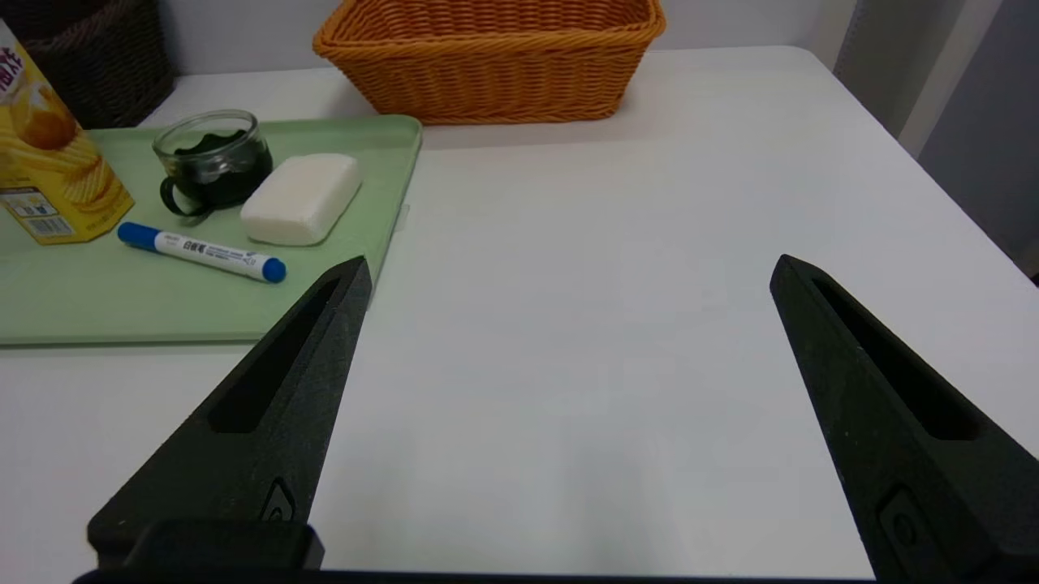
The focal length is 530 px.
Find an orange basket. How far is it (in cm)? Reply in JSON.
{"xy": [452, 62], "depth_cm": 42.9}
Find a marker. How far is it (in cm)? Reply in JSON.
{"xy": [243, 262], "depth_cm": 34.5}
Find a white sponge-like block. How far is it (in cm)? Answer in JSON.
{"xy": [297, 203], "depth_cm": 36.7}
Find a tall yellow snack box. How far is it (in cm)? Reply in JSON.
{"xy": [66, 199], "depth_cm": 37.6}
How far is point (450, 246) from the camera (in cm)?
36.9
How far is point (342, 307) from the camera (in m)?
0.10
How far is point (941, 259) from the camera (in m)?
0.33
